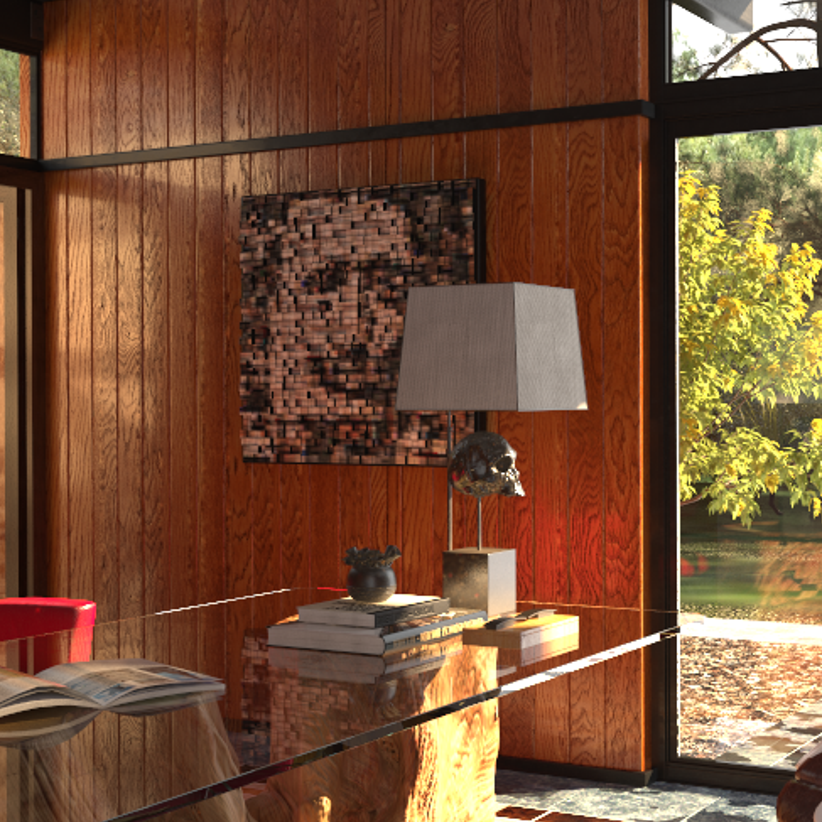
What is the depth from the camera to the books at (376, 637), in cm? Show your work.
Edges: (267, 642), (479, 627)
True span across the view ≈ 43.1 cm
Span in pixels = √((479 - 267)² + (642 - 627)²) = 213 px
Focal length ≈ 1500 px
Distance from the camera = focal length × true span / span in pixels = 1500 × 43.1 / 213 = 303.5 cm
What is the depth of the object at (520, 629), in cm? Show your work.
Edges: (462, 637), (578, 624)
True span across the view ≈ 23.6 cm
Span in pixels = √((578 - 462)² + (637 - 624)²) = 117 px
Distance from the camera = focal length × true span / span in pixels = 1500 × 23.6 / 117 = 302.6 cm
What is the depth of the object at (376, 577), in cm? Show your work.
Edges: (369, 547), (369, 603)
True span across the view ≈ 11.4 cm
Span in pixels = 603 - 547 = 56 px
Distance from the camera = focal length × true span / span in pixels = 1500 × 11.4 / 56 = 305.4 cm
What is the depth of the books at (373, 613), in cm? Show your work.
Edges: (297, 616), (449, 607)
True span across the view ≈ 31.0 cm
Span in pixels = √((449 - 297)² + (616 - 607)²) = 152 px
Distance from the camera = focal length × true span / span in pixels = 1500 × 31.0 / 152 = 305.9 cm
